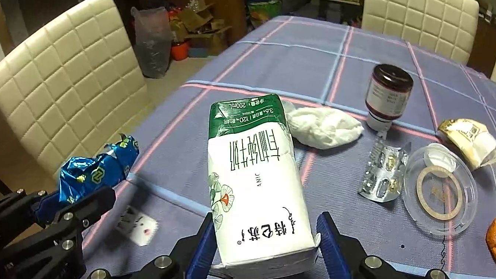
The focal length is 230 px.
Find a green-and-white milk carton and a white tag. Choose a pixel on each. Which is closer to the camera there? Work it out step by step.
Green-and-white milk carton: pixel (258, 192), depth ~ 10.5 cm
White tag: pixel (138, 226), depth ~ 17.0 cm
Comparison: 10.5 < 17.0
Closer: green-and-white milk carton
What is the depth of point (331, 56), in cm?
34.8
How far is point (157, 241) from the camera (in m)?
0.162
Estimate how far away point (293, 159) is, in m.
0.118
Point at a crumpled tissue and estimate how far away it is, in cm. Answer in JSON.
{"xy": [324, 126], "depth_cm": 20.4}
